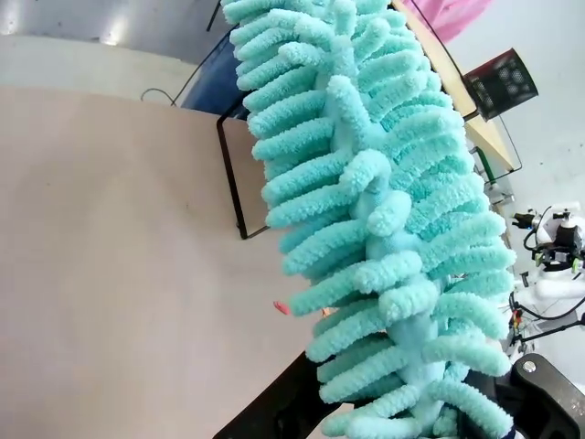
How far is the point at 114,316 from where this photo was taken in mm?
359

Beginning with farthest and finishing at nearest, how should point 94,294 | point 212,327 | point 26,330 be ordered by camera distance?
1. point 212,327
2. point 94,294
3. point 26,330

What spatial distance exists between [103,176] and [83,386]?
284 mm

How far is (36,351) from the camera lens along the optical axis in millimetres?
248

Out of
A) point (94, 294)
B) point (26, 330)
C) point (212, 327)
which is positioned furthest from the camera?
point (212, 327)

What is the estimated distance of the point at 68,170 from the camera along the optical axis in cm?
35.4

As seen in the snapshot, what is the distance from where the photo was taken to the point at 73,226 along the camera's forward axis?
34.6cm

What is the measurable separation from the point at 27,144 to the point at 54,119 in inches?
2.55

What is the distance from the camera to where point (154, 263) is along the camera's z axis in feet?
1.496

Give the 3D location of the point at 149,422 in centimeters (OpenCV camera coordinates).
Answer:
(-18.4, 22.9, 33.3)

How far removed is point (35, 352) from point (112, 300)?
0.131m

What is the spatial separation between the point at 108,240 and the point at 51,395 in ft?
0.713

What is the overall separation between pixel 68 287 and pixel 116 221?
12.8cm

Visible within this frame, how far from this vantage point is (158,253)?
18.54 inches

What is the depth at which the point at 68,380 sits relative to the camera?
0.876 feet

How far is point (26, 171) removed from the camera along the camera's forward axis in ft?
0.972

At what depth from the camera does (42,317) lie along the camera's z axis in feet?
0.887

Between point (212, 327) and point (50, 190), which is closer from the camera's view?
point (50, 190)

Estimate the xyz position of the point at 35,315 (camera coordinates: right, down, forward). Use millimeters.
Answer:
(-279, 84, 263)

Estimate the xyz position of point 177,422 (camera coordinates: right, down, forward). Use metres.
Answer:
(-0.161, 0.245, 0.370)

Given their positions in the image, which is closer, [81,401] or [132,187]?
[81,401]

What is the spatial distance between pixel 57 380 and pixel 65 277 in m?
0.121

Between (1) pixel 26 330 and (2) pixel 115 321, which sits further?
(2) pixel 115 321
